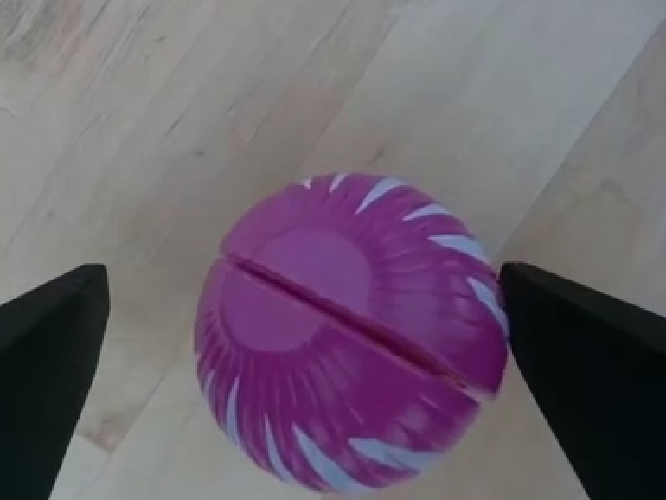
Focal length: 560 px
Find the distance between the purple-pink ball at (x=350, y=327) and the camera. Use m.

0.089 m

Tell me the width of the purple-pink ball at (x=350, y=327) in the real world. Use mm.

51 mm

